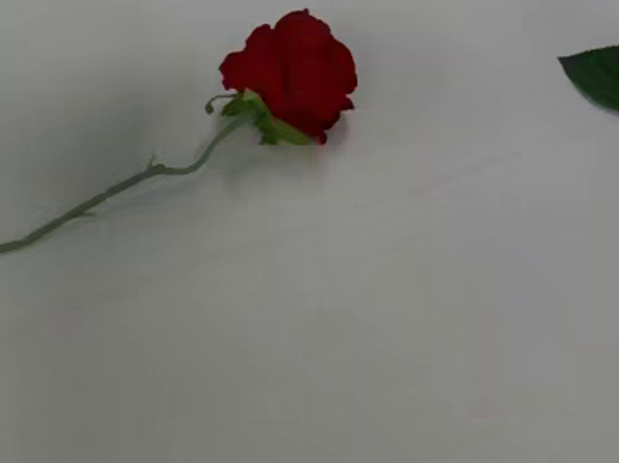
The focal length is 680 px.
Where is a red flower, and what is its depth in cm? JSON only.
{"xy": [301, 72], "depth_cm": 41.1}
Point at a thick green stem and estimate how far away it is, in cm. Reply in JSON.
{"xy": [211, 147], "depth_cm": 46.9}
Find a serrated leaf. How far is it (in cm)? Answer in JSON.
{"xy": [604, 76], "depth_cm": 43.6}
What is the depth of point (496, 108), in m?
0.446
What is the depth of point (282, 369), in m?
0.390
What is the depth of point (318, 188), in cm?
44.1
